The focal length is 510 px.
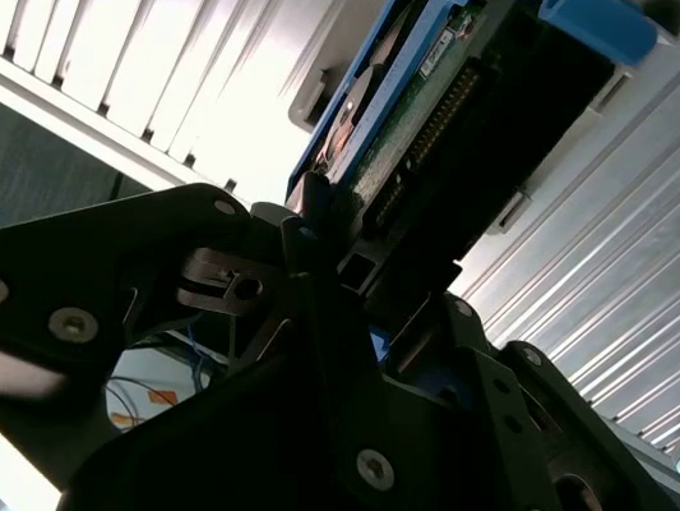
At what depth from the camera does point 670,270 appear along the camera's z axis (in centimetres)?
46.4

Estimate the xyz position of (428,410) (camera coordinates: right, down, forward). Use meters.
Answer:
(0.016, 0.028, 0.091)

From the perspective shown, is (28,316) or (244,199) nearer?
(28,316)

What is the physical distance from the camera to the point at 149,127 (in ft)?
1.364

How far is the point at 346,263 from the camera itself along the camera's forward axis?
0.405ft

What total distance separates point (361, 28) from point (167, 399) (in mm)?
1440

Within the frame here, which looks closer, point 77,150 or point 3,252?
point 3,252

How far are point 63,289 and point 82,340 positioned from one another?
1.1cm

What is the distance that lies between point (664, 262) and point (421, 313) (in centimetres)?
42.5

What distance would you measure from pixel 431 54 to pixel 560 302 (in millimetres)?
410

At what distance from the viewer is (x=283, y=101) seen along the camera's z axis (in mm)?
401

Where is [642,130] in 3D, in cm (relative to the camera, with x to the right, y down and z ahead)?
(23.5, -9.7, 40.3)

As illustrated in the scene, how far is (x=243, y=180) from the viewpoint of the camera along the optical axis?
434 mm

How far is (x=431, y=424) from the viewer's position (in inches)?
3.49

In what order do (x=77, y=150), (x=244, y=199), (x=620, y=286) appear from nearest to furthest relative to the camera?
1. (x=244, y=199)
2. (x=620, y=286)
3. (x=77, y=150)

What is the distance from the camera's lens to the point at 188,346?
1416 millimetres

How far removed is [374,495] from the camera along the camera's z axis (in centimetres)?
6.4

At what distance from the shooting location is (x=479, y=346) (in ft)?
0.386

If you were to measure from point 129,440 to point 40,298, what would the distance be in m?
0.027

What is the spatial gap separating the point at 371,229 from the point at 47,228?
0.227 ft

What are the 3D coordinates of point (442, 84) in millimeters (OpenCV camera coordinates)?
(22, -36, 110)

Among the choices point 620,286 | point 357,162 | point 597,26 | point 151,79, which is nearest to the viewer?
point 597,26

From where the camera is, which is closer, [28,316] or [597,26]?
[28,316]
